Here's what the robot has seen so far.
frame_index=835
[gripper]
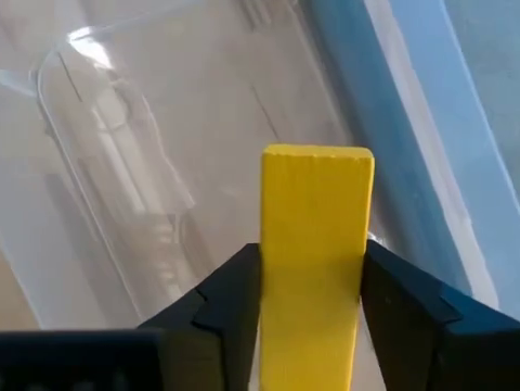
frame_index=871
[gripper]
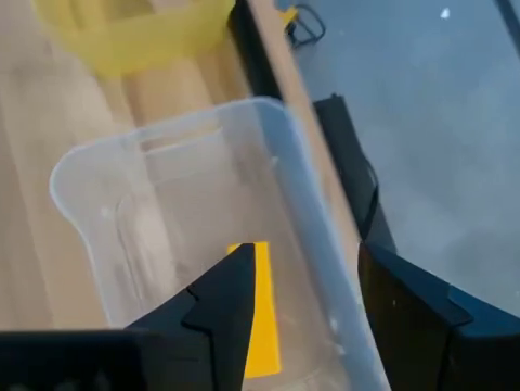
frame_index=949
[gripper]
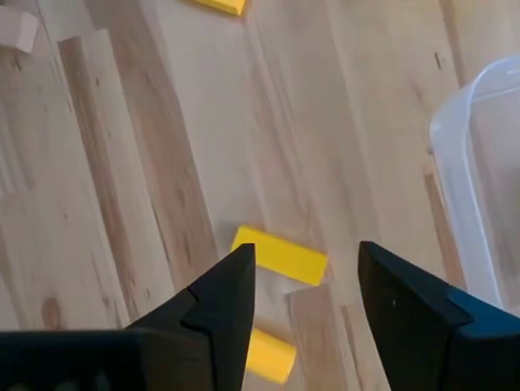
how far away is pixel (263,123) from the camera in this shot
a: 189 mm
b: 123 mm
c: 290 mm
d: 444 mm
c
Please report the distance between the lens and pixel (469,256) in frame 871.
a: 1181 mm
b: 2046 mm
a
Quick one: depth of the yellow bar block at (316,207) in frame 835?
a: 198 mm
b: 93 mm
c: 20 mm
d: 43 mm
b
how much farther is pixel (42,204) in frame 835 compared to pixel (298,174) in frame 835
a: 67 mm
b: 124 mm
a
